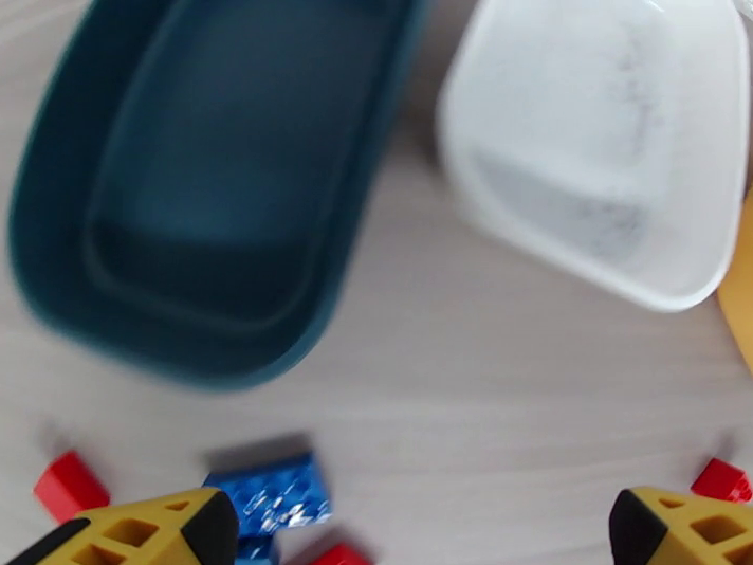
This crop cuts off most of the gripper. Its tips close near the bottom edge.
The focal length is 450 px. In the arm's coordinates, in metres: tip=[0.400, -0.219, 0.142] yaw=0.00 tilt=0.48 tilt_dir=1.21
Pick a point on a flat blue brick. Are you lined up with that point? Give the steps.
Flat blue brick: at (270, 495)
Spot straight below the gripper: (361, 403)
Error right in the picture ≈ -0.048 m
Error up in the picture ≈ -0.043 m
Picture right, in the arm's axes = (cos(yaw), sin(yaw)) = (cos(0.00), sin(0.00)) = (1.000, 0.000)
Picture up, in the arm's axes = (-sin(yaw), cos(yaw)) = (0.000, 1.000)
Move = error right · picture right + error up · picture up = -0.048 · (1.000, 0.000) + (-0.043) · (0.000, 1.000) = (-0.048, -0.043) m
New position = tip + move = (0.400, -0.219) + (-0.048, -0.043) = (0.352, -0.262) m
Length of the move = √((-0.048)² + (-0.043)²) = 0.064 m
Lined up (within 0.02 m)? 0.064 ≥ 0.02, so no
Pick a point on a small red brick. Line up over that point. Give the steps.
Small red brick: at (71, 484)
Spot straight below the gripper: (361, 403)
Error right in the picture ≈ -0.175 m
Error up in the picture ≈ -0.052 m
Picture right, in the arm's axes = (cos(yaw), sin(yaw)) = (cos(0.00), sin(0.00)) = (1.000, 0.000)
Picture up, in the arm's axes = (-sin(yaw), cos(yaw)) = (0.000, 1.000)
Move = error right · picture right + error up · picture up = -0.175 · (1.000, 0.000) + (-0.052) · (0.000, 1.000) = (-0.175, -0.052) m
New position = tip + move = (0.400, -0.219) + (-0.175, -0.052) = (0.225, -0.271) m
Length of the move = √((-0.175)² + (-0.052)²) = 0.183 m
Lined up before the move (within 0.02 m)? 0.183 ≥ 0.02, so no
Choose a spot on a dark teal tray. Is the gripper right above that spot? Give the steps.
Dark teal tray: at (47, 253)
Spot straight below the gripper: (361, 403)
Error right in the picture ≈ -0.159 m
Error up in the picture ≈ 0.075 m
Picture right, in the arm's axes = (cos(yaw), sin(yaw)) = (cos(0.00), sin(0.00)) = (1.000, 0.000)
Picture up, in the arm's axes = (-sin(yaw), cos(yaw)) = (0.000, 1.000)
Move = error right · picture right + error up · picture up = -0.159 · (1.000, 0.000) + 0.075 · (0.000, 1.000) = (-0.159, 0.075) m
New position = tip + move = (0.400, -0.219) + (-0.159, 0.075) = (0.241, -0.144) m
Length of the move = √((-0.159)² + 0.075²) = 0.176 m
Lined up (within 0.02 m)? 0.176 ≥ 0.02, so no
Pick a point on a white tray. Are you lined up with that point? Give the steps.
White tray: at (595, 139)
Spot straight below the gripper: (361, 403)
Error right in the picture ≈ 0.133 m
Error up in the picture ≈ 0.148 m
Picture right, in the arm's axes = (cos(yaw), sin(yaw)) = (cos(0.00), sin(0.00)) = (1.000, 0.000)
Picture up, in the arm's axes = (-sin(yaw), cos(yaw)) = (0.000, 1.000)
Move = error right · picture right + error up · picture up = 0.133 · (1.000, 0.000) + 0.148 · (0.000, 1.000) = (0.133, 0.148) m
New position = tip + move = (0.400, -0.219) + (0.133, 0.148) = (0.533, -0.071) m
Length of the move = √(0.133² + 0.148²) = 0.199 m
Lined up (within 0.02 m)? 0.199 ≥ 0.02, so no
